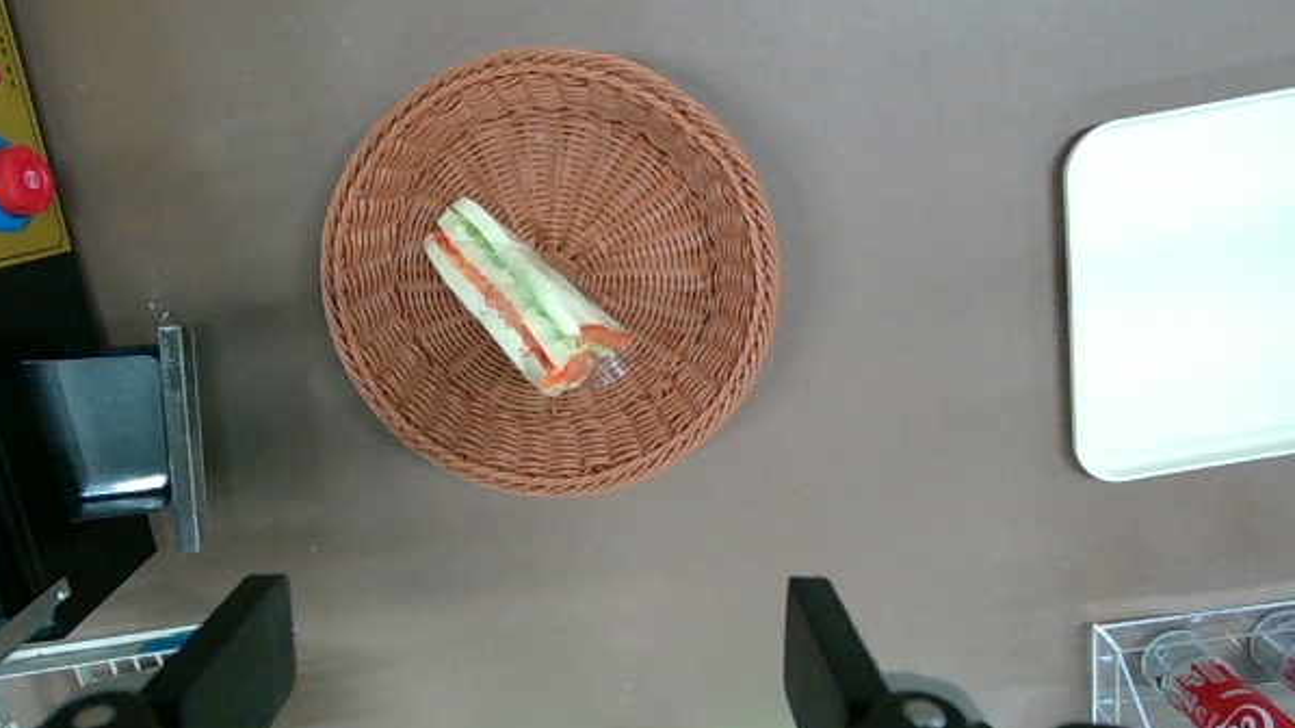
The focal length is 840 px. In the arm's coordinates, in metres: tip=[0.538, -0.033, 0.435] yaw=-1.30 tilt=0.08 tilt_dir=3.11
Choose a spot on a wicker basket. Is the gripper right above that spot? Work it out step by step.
Wicker basket: at (410, 378)
Spot straight below the gripper: (600, 248)
Error right in the picture: about -0.132 m
Error up in the picture: about -0.087 m
Picture right, in the arm's axes = (cos(yaw), sin(yaw)) = (cos(-1.30), sin(-1.30)) = (0.267, -0.964)
Picture up, in the arm's axes = (-sin(yaw), cos(yaw)) = (0.964, 0.267)
Move = error right * picture right + error up * picture up = -0.132 * (0.267, -0.964) + (-0.087) * (0.964, 0.267) = (-0.119, 0.104) m
Goal = tip + move = (0.538, -0.033) + (-0.119, 0.104) = (0.419, 0.071) m
Distance to move = sqrt((-0.119)^2 + 0.104^2) = 0.158 m
Lined up (within 0.02 m)? 0.158 >= 0.02, so no
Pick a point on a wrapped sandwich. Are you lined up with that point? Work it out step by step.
Wrapped sandwich: at (520, 300)
Spot straight below the gripper: (600, 248)
Error right in the picture: about -0.045 m
Error up in the picture: about -0.018 m
Picture right, in the arm's axes = (cos(yaw), sin(yaw)) = (cos(-1.30), sin(-1.30)) = (0.267, -0.964)
Picture up, in the arm's axes = (-sin(yaw), cos(yaw)) = (0.964, 0.267)
Move = error right * picture right + error up * picture up = -0.045 * (0.267, -0.964) + (-0.018) * (0.964, 0.267) = (-0.029, 0.039) m
Goal = tip + move = (0.538, -0.033) + (-0.029, 0.039) = (0.509, 0.006) m
Distance to move = sqrt((-0.029)^2 + 0.039^2) = 0.049 m
Lined up (within 0.02 m)? 0.049 >= 0.02, so no
